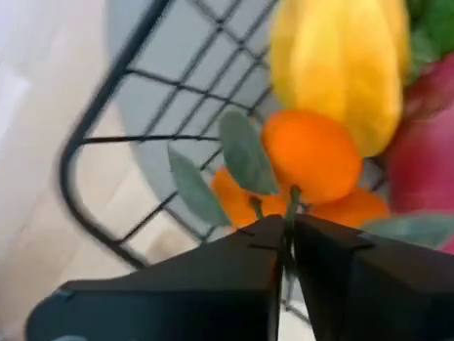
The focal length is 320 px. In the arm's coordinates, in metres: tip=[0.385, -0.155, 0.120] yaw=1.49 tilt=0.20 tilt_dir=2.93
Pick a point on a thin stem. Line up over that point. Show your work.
Thin stem: at (256, 201)
Spot straight below the gripper: (277, 207)
Error right in the picture ≈ -0.010 m
Error up in the picture ≈ 0.003 m
Picture right, in the arm's axes = (cos(yaw), sin(yaw)) = (cos(1.49), sin(1.49)) = (0.081, 0.997)
Picture up, in the arm's axes = (-sin(yaw), cos(yaw)) = (-0.997, 0.081)
Move = error right * picture right + error up * picture up = -0.010 * (0.081, 0.997) + 0.003 * (-0.997, 0.081) = (-0.004, -0.010) m
Target = tip + move = (0.385, -0.155) + (-0.004, -0.010) = (0.381, -0.165) m
Distance to move = sqrt((-0.004)^2 + (-0.010)^2) = 0.011 m
Lined up to begin with (within 0.02 m)? 0.011 < 0.02, so yes
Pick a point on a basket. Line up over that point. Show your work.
Basket: at (210, 79)
Spot straight below the gripper: (277, 207)
Error right in the picture ≈ -0.040 m
Error up in the picture ≈ 0.072 m
Picture right, in the arm's axes = (cos(yaw), sin(yaw)) = (cos(1.49), sin(1.49)) = (0.081, 0.997)
Picture up, in the arm's axes = (-sin(yaw), cos(yaw)) = (-0.997, 0.081)
Move = error right * picture right + error up * picture up = -0.040 * (0.081, 0.997) + 0.072 * (-0.997, 0.081) = (-0.075, -0.034) m
Target = tip + move = (0.385, -0.155) + (-0.075, -0.034) = (0.310, -0.189) m
Distance to move = sqrt((-0.075)^2 + (-0.034)^2) = 0.082 m
Lined up to begin with (within 0.02 m)? 0.082 >= 0.02, so no
